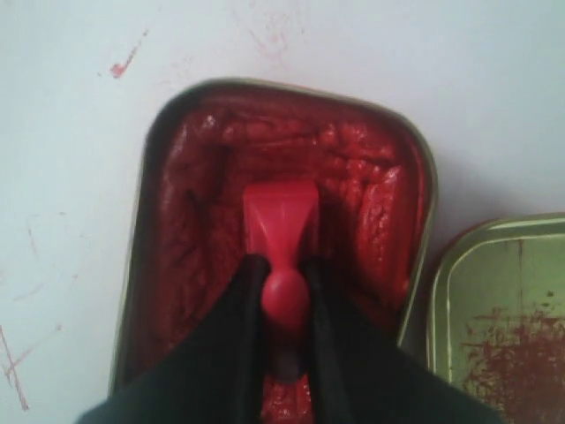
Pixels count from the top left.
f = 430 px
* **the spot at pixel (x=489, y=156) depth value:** 139 millimeters
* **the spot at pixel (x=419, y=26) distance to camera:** 135 millimeters
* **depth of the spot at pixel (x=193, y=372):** 72 millimeters
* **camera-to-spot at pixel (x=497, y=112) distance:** 137 millimeters
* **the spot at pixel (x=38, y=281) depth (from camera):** 149 millimeters
